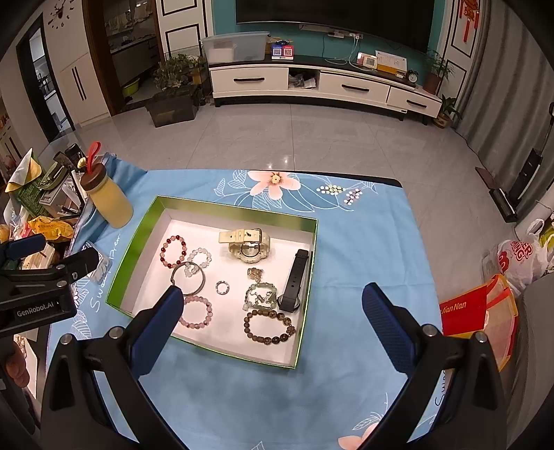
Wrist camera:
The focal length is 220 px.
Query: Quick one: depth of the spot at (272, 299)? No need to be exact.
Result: Somewhere near 12 in.
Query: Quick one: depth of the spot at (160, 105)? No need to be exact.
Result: Somewhere near 51 in.
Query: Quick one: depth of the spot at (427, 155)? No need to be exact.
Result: Somewhere near 51 in.
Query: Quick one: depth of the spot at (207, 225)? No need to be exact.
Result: Somewhere near 15 in.
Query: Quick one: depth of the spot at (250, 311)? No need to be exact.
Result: Somewhere near 12 in.
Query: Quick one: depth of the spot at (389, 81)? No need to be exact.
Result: Somewhere near 49 in.
